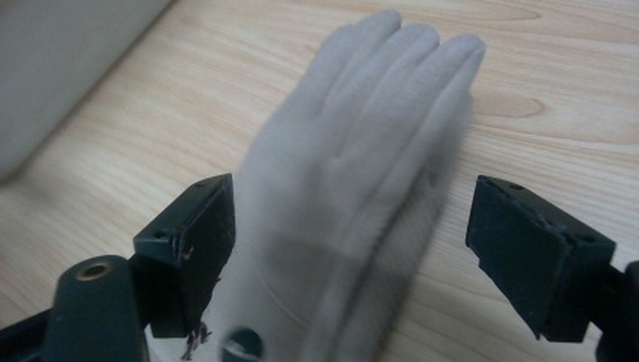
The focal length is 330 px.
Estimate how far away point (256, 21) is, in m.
0.24
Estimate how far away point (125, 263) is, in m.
0.06
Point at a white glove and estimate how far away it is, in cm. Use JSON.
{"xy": [342, 178], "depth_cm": 15.6}
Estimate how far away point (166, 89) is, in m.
0.23
